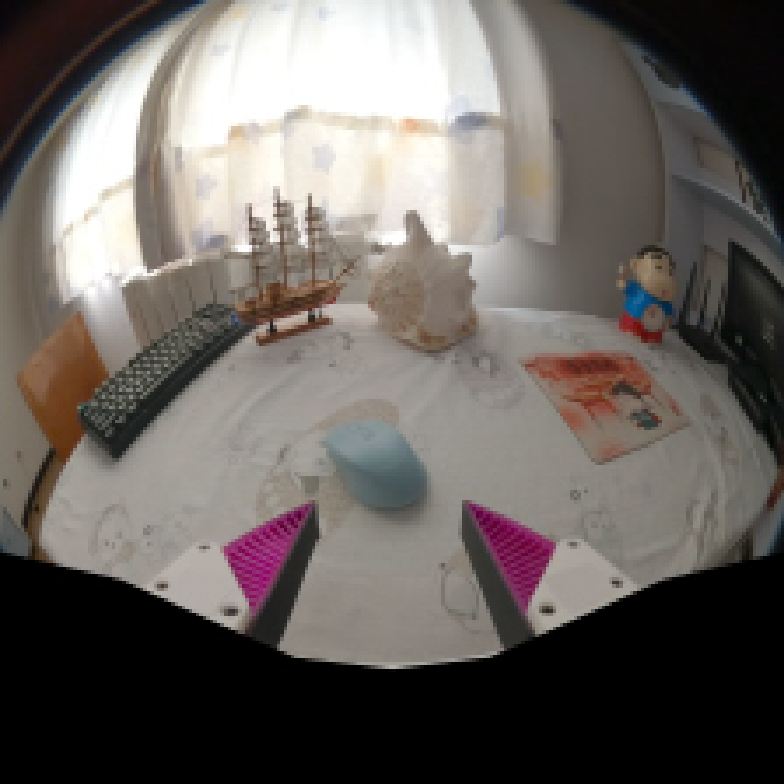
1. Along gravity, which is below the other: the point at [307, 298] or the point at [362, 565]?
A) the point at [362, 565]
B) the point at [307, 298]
A
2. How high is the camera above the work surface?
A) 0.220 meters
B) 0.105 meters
A
